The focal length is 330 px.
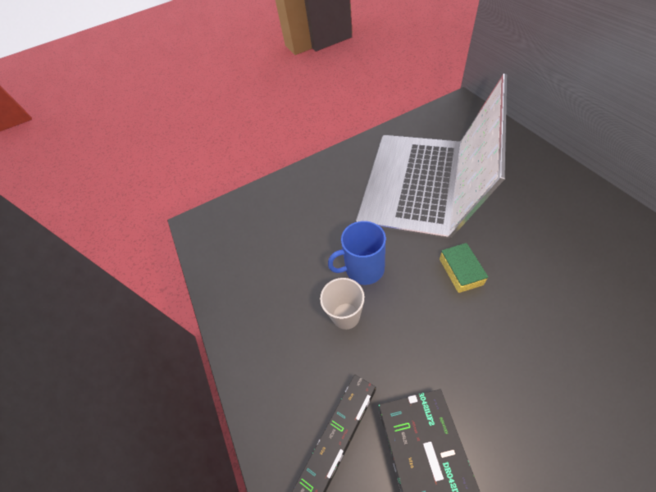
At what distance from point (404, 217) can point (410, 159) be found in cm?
20.0

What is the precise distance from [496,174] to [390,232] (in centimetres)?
26.3

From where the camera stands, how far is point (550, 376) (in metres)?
0.57

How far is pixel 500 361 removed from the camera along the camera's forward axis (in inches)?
23.57

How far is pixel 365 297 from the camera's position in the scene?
0.70 meters

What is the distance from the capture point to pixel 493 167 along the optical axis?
0.62 meters

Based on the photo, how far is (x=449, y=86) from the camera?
7.062ft

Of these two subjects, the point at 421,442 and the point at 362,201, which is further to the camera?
the point at 362,201

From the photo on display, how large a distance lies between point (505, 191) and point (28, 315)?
3.372 ft

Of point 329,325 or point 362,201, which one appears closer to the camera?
point 329,325

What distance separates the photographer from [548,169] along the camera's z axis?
0.83 meters

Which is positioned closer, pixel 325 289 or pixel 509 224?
pixel 325 289

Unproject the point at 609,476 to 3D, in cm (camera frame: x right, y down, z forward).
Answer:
(41.8, 34.1, 49.3)

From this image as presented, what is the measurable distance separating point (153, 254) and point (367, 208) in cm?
131.3

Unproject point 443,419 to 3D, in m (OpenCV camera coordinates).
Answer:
(0.175, 0.264, 0.506)

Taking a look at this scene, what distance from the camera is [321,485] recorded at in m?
0.50

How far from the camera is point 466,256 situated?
0.69m
